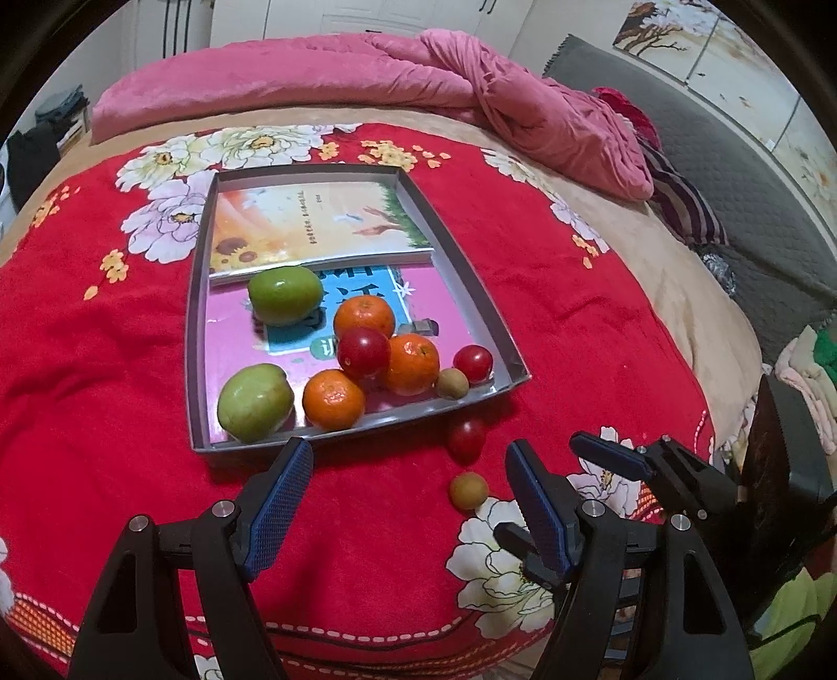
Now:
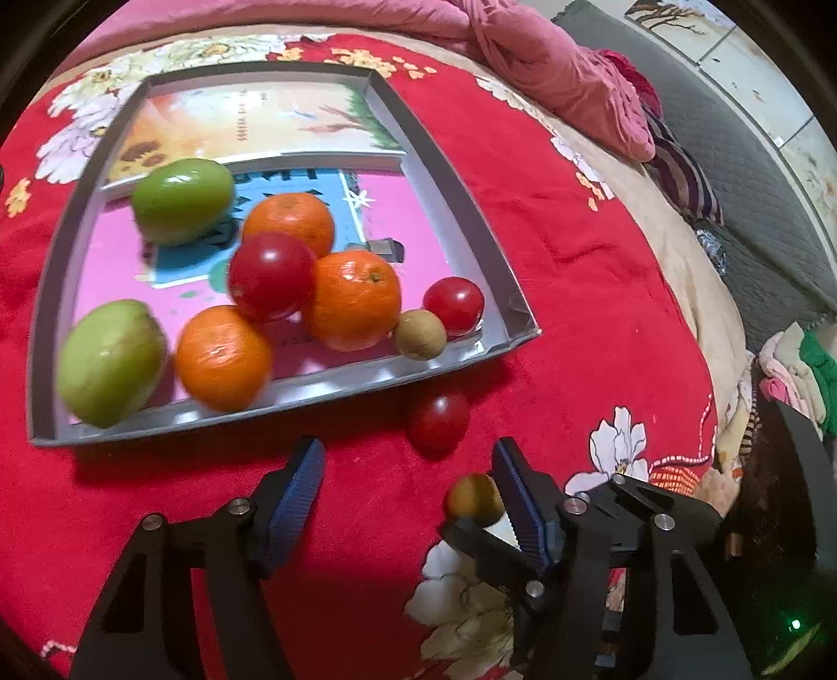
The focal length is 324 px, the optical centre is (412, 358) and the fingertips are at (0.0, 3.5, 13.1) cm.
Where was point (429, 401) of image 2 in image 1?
[459, 424]
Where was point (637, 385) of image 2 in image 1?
[625, 409]
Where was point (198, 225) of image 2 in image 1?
[300, 314]
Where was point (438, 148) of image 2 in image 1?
[457, 245]
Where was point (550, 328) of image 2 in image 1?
[546, 372]
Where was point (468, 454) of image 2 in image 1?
[486, 460]
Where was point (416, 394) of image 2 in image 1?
[450, 419]
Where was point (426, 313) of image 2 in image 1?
[455, 370]
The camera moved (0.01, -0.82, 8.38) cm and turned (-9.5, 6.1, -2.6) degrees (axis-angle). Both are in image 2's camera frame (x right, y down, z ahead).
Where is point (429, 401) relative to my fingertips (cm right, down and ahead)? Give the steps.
In image 1: (459, 424)
Lens distortion: too large to triangulate
Depth ≈ 13.6 cm
Right of the camera = (x − centre x) × depth / focal length = (429 − 412) × 13.6 / 324 = 0.7 cm
Down from the camera = (y − centre y) × depth / focal length = (401 − 358) × 13.6 / 324 = 1.8 cm
Offset = (right, down, depth) − fingertips = (0.7, 1.8, 13.6) − (0.0, 3.5, 13.1) = (0.7, -1.7, 0.5) cm
Would closing now pinch that exact spot? maybe
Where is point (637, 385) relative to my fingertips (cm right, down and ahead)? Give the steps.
In image 1: (625, 409)
Lens distortion: significant, but it mostly cancels in the depth
Without the rotation = (625, 409) rotated by (9.5, -6.1, 2.6) degrees = (575, 362)
Shift in x = 575 − 637 = -62 px
Pixels from centre = 575 − 412 = 163 px
Depth = (focal length × move right − pixels from centre × move ahead) / shift = (324 × 0.01 − 163 × 8.38) / (-62) = (3.24 − 1365.94) / (-62) = -1362.7 / (-62) = 22.0 cm
Right of the camera ≈ 18.7 cm
Down from the camera ≈ 2.2 cm
Offset = (right, down, depth) − fingertips = (18.7, 2.2, 22.0) − (0.0, 3.5, 13.1) = (18.7, -1.3, 8.9) cm
Would closing now pinch that exact spot? no
